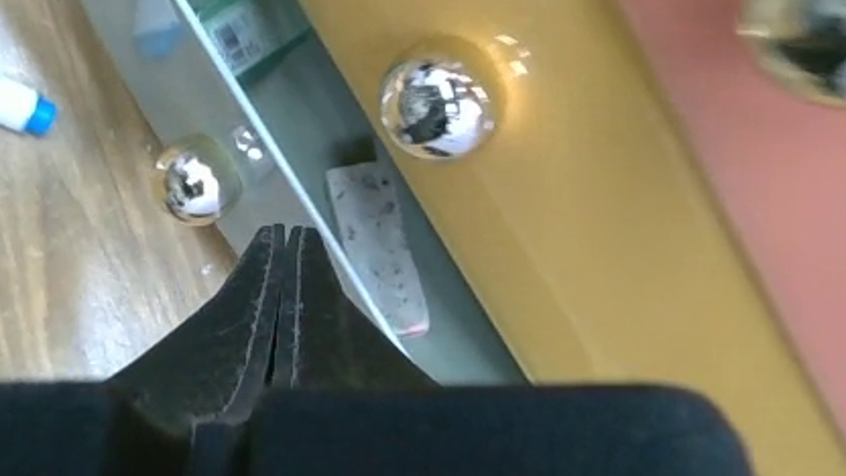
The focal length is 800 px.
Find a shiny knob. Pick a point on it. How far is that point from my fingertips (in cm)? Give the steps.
Where the fingertips would meet: at (288, 246), depth ≈ 14.9 cm
Shiny knob: at (434, 106), depth ≈ 14.2 cm
Ahead = object depth − fingertip depth = 14.2 − 14.9 = -0.7 cm
Right of the fingertips ≈ 2.6 cm
Down from the fingertips ≈ -2.6 cm
Total distance = √(ahead² + right² + down²) = √((-0.7)² + 2.6² + (-2.6)²) = 3.7 cm
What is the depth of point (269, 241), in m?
0.137
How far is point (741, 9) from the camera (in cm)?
10.4
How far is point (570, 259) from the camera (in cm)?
15.6
